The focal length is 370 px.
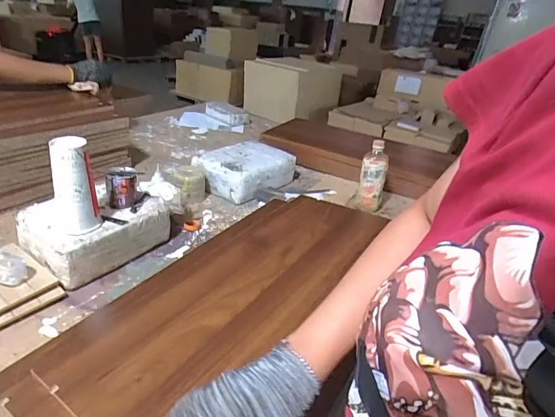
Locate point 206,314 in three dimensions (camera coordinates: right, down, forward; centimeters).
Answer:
(-10.9, 16.0, 55.5)

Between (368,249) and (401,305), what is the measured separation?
199 mm

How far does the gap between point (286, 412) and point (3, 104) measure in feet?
3.746

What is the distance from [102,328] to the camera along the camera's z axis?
0.518 meters

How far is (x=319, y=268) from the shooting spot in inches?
27.46

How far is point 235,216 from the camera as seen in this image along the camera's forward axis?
1.050 metres

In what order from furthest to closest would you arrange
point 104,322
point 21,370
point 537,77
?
point 104,322
point 21,370
point 537,77

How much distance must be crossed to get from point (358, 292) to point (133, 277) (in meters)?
0.526

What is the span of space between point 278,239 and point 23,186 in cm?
68.6

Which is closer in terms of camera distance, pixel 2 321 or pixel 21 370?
pixel 21 370

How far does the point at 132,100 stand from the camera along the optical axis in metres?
2.332

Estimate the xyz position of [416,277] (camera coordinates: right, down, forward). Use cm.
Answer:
(8.8, 4.4, 24.6)

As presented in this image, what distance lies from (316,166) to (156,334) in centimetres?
96.9

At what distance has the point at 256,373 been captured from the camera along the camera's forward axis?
348 mm

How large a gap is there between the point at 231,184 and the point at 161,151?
49.8 cm

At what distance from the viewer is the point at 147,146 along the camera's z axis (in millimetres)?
1418

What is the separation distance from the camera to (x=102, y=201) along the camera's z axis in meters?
0.804

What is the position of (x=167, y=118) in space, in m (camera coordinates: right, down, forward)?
(-0.514, -0.418, 1.672)

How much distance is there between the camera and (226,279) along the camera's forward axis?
0.643m

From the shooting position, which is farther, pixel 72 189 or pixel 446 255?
pixel 72 189

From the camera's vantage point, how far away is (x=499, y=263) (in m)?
0.202

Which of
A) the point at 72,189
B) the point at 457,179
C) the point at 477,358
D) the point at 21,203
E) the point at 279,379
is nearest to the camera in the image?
the point at 477,358

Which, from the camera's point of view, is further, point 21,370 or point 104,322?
point 104,322
